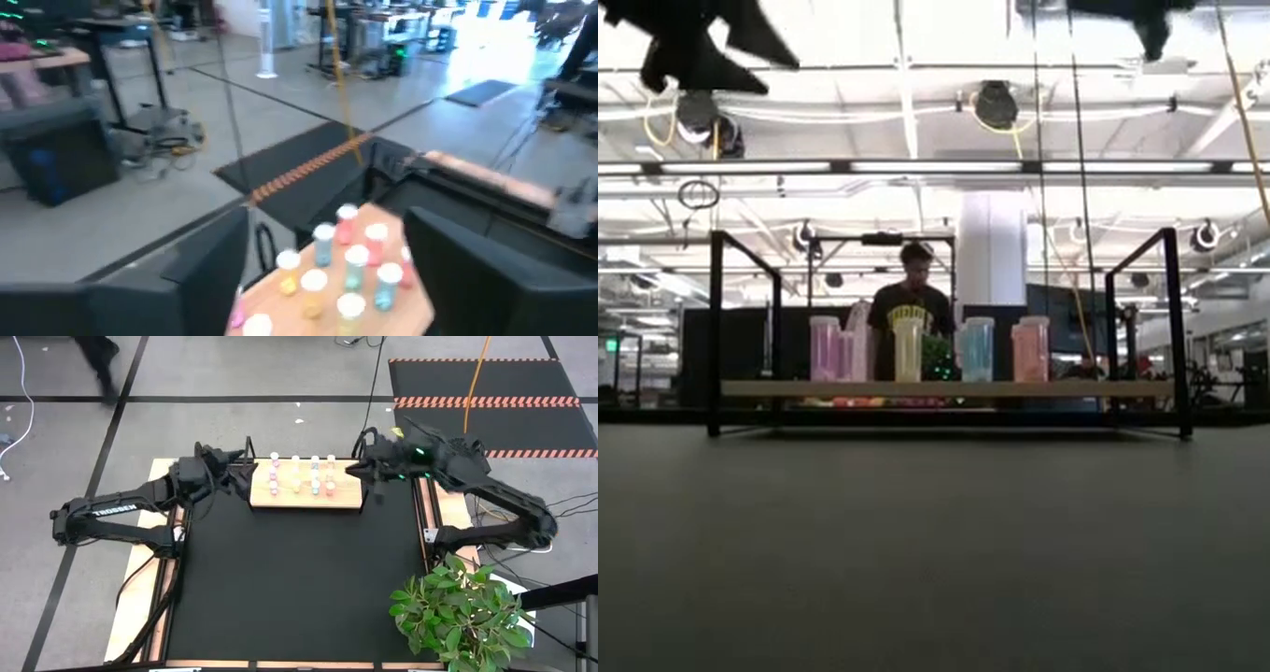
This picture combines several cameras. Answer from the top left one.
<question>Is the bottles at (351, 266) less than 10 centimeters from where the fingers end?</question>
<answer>no</answer>
